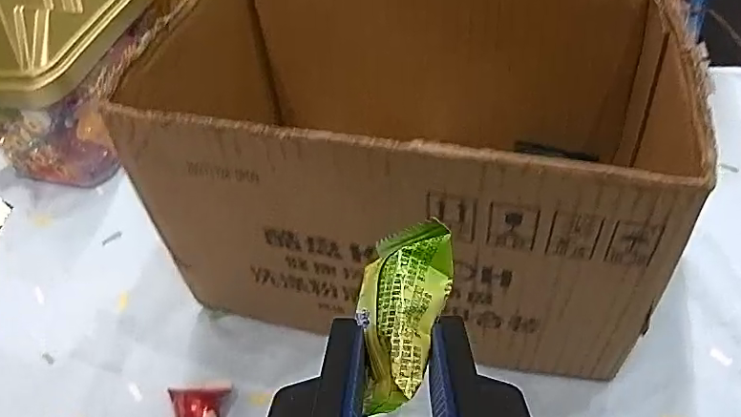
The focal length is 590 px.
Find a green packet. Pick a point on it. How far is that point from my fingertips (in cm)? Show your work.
Where the fingertips would meet: at (400, 338), depth ≈ 12.9 cm
Green packet: at (405, 288), depth ≈ 11.7 cm
Forward = object depth - fingertip depth = 11.7 - 12.9 = -1.2 cm
Right of the fingertips ≈ 0.1 cm
Down from the fingertips ≈ -1.4 cm
Distance = √(forward² + right² + down²) = √((-1.2)² + 0.1² + (-1.4)²) = 1.8 cm
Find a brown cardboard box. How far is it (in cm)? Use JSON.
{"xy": [330, 99], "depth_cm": 37.1}
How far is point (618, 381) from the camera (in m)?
0.272
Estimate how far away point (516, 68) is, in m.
0.319
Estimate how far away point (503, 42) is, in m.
0.309
